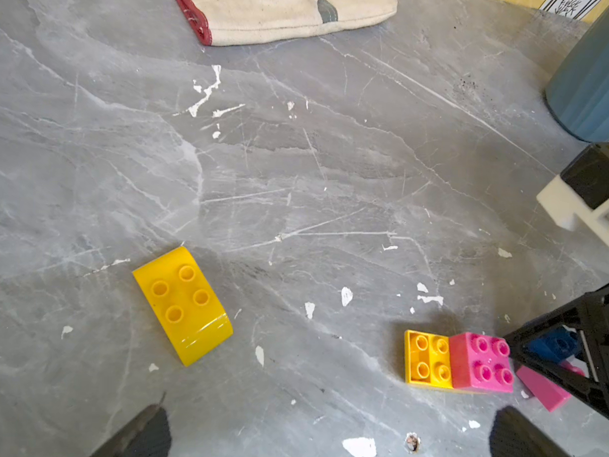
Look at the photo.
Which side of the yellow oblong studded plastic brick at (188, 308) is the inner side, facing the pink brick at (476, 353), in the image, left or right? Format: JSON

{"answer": "right"}

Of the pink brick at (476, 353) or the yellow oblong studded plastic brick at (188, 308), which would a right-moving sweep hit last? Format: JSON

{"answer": "the pink brick"}

